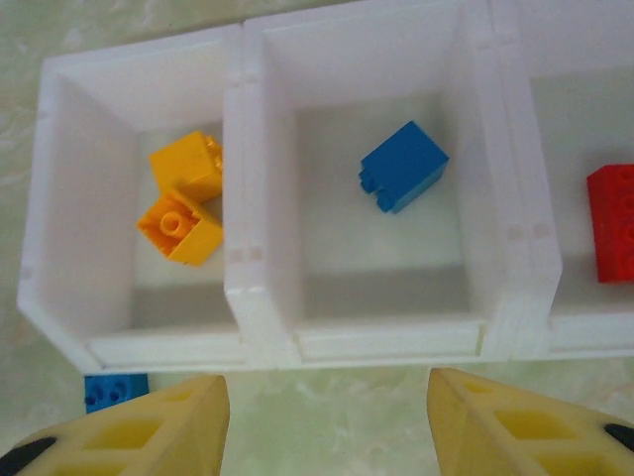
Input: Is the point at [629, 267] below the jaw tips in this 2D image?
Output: no
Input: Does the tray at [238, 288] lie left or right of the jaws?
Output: left
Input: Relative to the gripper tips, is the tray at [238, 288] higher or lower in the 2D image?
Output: higher
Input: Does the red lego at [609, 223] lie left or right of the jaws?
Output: right
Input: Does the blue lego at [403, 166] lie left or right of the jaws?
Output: right
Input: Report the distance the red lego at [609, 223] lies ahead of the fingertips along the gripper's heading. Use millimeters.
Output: 122 mm
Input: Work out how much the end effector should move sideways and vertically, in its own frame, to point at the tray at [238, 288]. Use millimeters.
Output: 38 mm to the left, 21 mm down
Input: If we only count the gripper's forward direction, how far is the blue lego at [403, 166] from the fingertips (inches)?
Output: 5.7 in
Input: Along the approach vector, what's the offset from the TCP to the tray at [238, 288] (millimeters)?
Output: 79 mm
